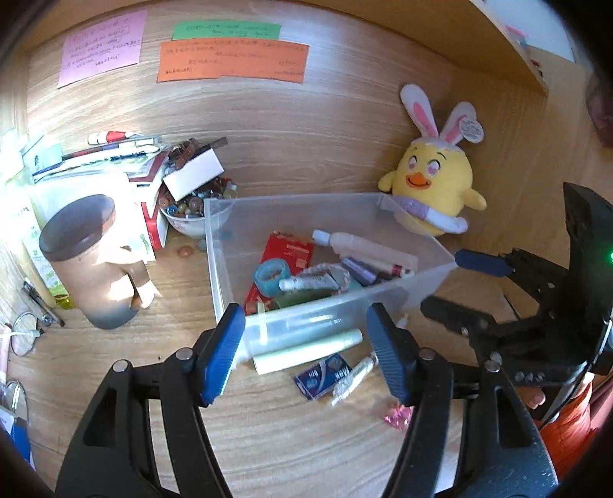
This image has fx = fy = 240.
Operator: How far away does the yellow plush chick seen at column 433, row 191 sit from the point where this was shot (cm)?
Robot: about 32.9 centimetres
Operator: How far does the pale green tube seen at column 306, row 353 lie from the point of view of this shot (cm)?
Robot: about 19.6 centimetres
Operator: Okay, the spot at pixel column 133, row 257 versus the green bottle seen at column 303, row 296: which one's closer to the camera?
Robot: the spot at pixel column 133, row 257
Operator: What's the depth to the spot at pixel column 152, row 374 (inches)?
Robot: about 2.4 inches
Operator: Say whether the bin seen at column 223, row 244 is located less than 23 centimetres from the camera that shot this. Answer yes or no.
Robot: no
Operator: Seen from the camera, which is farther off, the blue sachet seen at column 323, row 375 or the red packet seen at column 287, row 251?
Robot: the red packet
